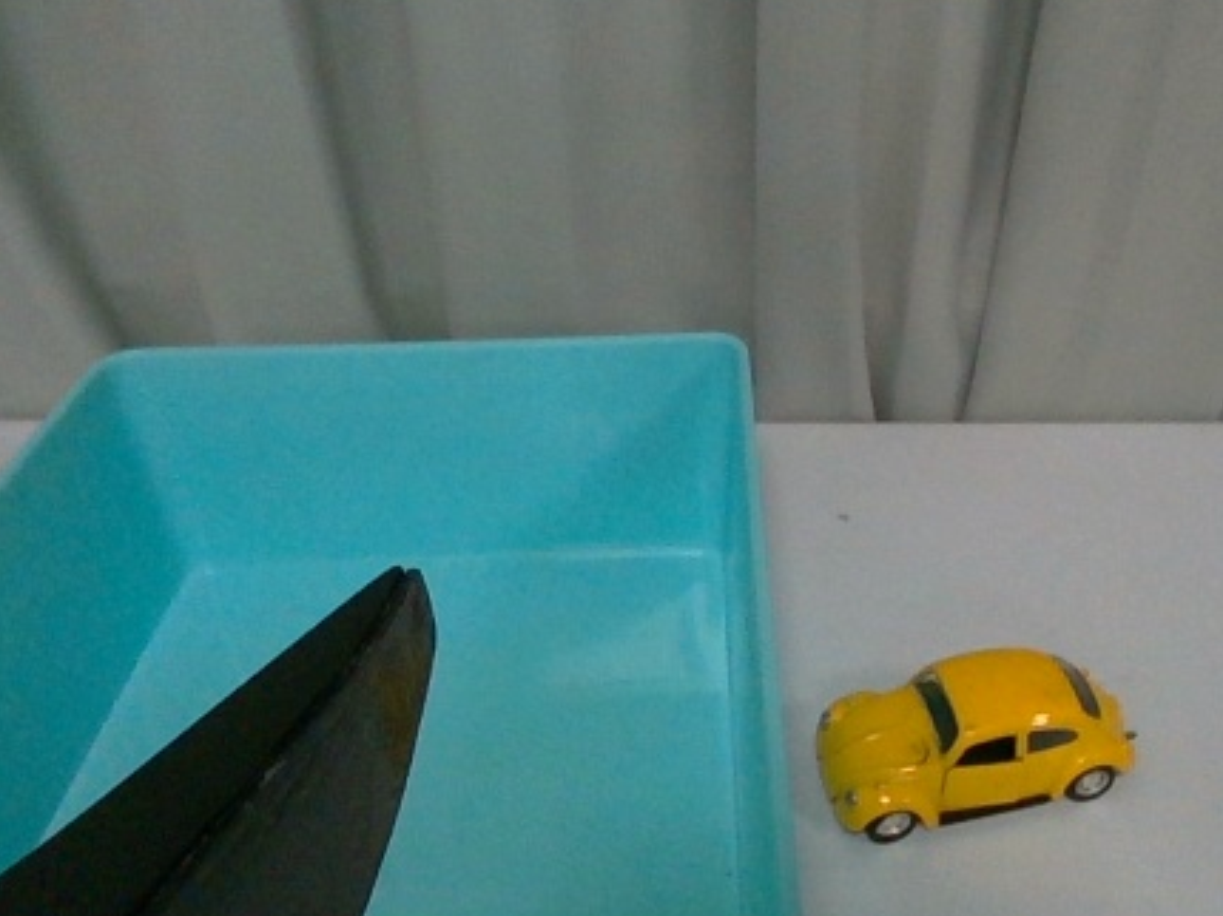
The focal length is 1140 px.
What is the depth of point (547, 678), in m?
0.424
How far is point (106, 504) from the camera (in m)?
0.409
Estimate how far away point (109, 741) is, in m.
0.393
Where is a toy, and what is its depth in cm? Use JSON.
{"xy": [974, 741], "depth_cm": 36.0}
